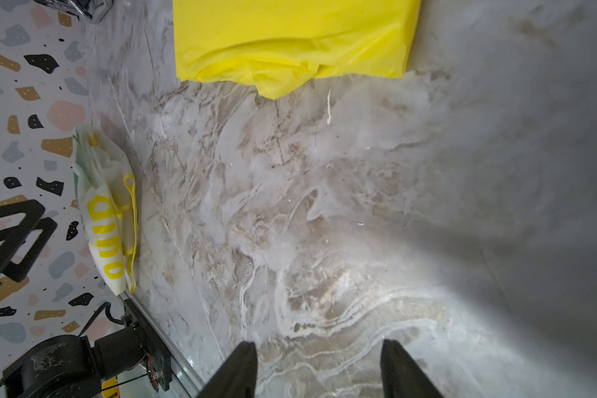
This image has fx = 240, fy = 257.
After going 20 centimeters forward, am I still short of the yellow cloth near 265,44? Answer yes or no.
Answer: no
Tell me how to nudge the arm so it's aiming right at the yellow cloth near 265,44. [centimetres]
Answer: The move is 3.5 centimeters to the left and 10.9 centimeters up.
